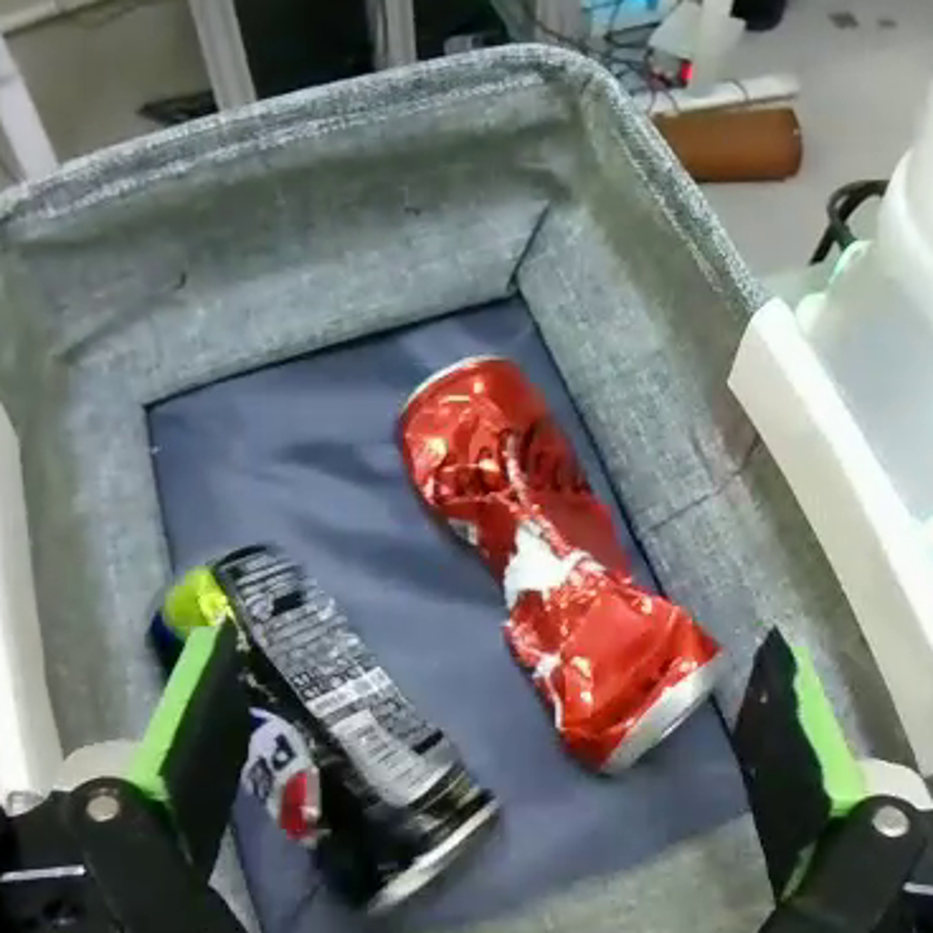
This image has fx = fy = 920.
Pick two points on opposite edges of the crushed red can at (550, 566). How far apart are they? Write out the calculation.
True span ≈ 13.1 cm
Opposite edges: (423, 386), (667, 733)
Span in the image = √((667 - 423)² + (733 - 386)²) = 424 px
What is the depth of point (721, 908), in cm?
23.0
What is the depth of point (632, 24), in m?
1.741
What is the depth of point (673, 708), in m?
0.241
